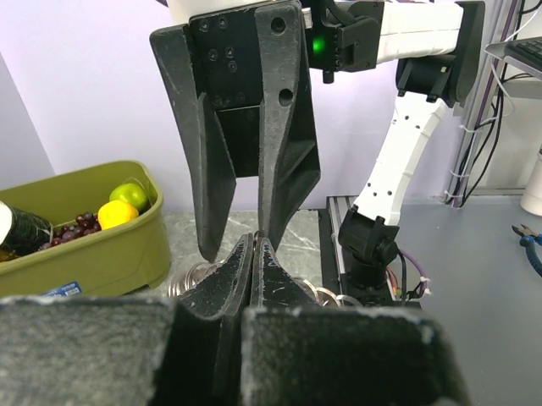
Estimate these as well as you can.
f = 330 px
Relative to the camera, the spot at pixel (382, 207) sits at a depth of 49.5 centimetres.
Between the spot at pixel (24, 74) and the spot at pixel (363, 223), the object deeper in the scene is the spot at pixel (24, 74).
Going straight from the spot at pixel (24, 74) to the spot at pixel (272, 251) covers 87.2 centimetres.
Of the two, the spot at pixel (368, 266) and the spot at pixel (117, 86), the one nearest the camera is the spot at pixel (368, 266).
